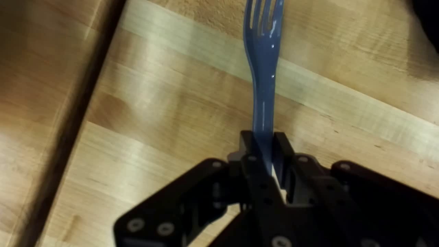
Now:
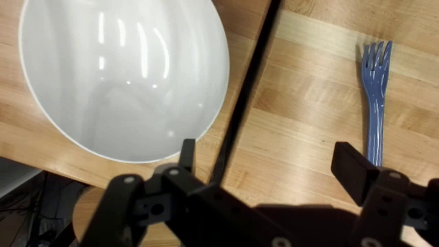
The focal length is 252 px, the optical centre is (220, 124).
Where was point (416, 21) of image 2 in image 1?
[293, 30]
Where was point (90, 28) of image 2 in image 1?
out of view
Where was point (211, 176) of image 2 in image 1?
[27, 219]
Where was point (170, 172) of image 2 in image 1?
on the gripper
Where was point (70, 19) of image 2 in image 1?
out of view
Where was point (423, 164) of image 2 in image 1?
hidden
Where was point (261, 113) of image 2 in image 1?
[101, 131]
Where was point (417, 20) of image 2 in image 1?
[295, 29]
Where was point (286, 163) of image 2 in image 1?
hidden
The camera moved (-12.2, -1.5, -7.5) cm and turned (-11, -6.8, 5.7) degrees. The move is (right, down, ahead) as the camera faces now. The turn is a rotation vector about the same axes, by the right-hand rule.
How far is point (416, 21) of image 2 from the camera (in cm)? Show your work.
In image 1: (293, 30)
Lens distortion: small
Without the rotation = (293, 30) rotated by (11, 6.8, -5.7) degrees = (322, -46)
Parallax in x = 322 - 416 = -94 px
Pixels from centre = 322 - 220 = 102 px
Depth = (focal length * move right - pixels from centre * move ahead) / parallax = (252 * (-12.2) - 102 * (-7.5)) / (-94) = (-3074.4 - (-765)) / (-94) = -2309.4 / (-94) = 24.6 cm
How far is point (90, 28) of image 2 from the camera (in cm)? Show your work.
In image 1: out of view, so can't triangulate
Estimated depth ≈ 23.9 cm
